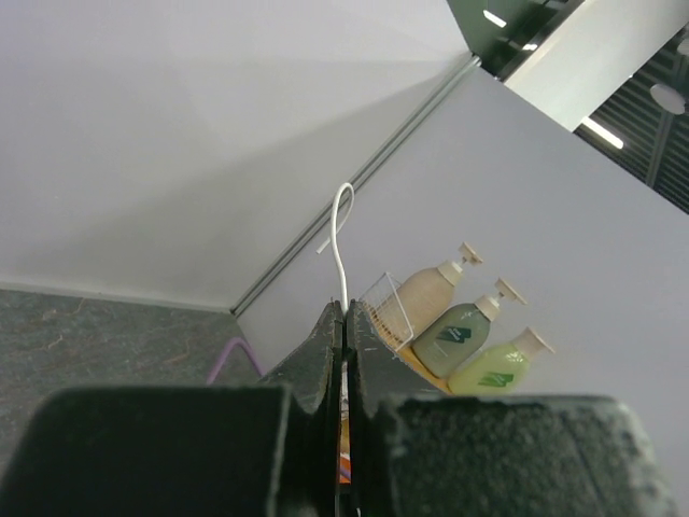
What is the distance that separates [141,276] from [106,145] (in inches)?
13.70

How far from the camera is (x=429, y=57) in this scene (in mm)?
954

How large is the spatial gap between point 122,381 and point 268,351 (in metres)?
0.423

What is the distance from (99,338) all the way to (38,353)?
0.118m

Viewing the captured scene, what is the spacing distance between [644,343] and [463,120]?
0.610 meters

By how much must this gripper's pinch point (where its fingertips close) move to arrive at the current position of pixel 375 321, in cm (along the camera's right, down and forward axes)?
(4.5, 9.1, 60.6)

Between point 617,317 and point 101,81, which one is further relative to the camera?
point 617,317

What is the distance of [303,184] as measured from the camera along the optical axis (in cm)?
102.6

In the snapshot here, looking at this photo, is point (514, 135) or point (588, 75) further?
point (588, 75)

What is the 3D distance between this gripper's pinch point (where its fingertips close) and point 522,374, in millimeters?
672

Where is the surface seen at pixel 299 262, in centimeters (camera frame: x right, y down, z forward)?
(-14.4, 0.8, 118.2)

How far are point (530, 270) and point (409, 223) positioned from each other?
11.90 inches

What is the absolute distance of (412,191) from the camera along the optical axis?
41.25 inches

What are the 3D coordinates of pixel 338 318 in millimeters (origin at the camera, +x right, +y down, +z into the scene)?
(-4, 18, 127)

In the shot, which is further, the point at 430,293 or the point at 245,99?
the point at 245,99

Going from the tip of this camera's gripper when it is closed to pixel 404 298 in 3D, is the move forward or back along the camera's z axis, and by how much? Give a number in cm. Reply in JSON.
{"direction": "forward", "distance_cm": 58.8}

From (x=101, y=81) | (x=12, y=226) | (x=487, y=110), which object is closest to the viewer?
(x=101, y=81)

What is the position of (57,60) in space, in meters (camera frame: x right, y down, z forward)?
(-0.404, -0.273, 0.574)

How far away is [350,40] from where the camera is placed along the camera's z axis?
809mm

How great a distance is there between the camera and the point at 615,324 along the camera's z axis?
30.41 inches

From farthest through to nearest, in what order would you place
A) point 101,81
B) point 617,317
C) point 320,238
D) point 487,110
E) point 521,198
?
point 320,238, point 487,110, point 521,198, point 617,317, point 101,81

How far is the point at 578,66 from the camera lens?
166.1 centimetres

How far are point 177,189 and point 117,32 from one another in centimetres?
30.5

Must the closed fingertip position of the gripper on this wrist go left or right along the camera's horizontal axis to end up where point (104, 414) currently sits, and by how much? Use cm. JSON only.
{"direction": "left", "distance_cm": 1.7}

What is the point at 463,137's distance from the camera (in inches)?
39.60

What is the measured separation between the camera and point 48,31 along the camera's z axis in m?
0.547

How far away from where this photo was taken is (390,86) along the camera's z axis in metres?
0.955
